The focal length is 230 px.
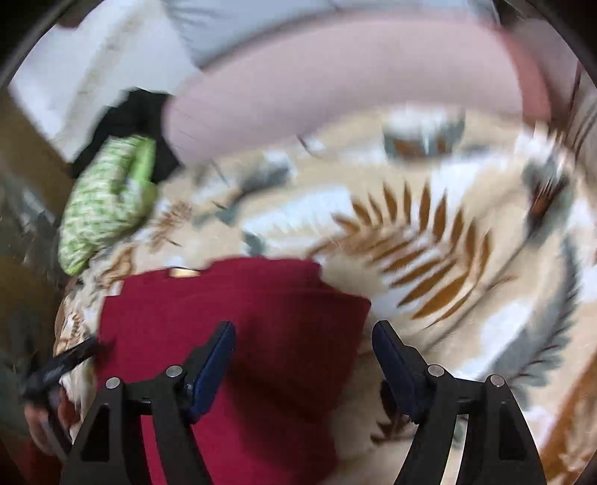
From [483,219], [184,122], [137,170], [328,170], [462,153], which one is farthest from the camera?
[137,170]

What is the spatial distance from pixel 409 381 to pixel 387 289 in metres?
0.109

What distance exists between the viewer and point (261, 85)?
0.257m

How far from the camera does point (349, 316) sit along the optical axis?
15.5 cm

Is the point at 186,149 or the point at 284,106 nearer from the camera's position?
the point at 284,106

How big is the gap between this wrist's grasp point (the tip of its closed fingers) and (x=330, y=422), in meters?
0.079

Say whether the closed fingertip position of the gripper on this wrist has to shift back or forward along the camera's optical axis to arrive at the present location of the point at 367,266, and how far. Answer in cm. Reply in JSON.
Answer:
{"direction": "forward", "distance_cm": 6.0}

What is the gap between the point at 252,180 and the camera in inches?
12.69

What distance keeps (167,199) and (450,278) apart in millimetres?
494

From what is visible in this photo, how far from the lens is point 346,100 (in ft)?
0.780

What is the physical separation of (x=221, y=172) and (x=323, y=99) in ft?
0.670

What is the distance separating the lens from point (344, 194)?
211mm

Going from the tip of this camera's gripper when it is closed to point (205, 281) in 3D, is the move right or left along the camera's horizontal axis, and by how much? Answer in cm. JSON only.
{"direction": "left", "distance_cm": 9.4}

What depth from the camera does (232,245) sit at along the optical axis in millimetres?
257

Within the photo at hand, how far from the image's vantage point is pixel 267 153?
0.312 m

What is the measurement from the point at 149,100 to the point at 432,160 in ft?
1.801

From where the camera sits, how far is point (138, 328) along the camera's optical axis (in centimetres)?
22.2

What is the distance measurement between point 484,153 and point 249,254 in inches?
11.20

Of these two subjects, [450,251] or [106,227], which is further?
[106,227]

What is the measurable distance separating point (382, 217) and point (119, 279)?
0.444 meters

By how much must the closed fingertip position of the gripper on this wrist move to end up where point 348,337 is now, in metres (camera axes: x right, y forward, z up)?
(0.032, 0.020, -0.013)

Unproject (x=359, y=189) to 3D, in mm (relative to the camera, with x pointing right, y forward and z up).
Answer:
(56, 206, 71)

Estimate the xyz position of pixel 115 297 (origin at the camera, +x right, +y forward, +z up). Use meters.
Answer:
(-0.305, 0.286, -0.054)

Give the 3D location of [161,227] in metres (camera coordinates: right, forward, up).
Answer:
(-0.252, 0.362, 0.068)

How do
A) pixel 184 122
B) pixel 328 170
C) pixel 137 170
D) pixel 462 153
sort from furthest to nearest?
pixel 137 170
pixel 184 122
pixel 328 170
pixel 462 153

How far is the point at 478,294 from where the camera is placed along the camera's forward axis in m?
0.131

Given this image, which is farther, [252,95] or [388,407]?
[252,95]
